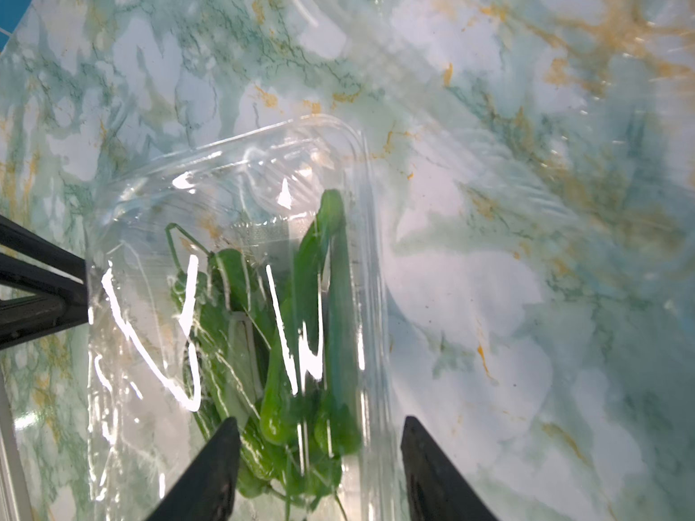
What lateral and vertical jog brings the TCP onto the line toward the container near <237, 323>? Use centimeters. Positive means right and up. -3.4, +0.3
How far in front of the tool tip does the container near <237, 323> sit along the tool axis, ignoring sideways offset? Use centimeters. 5.0
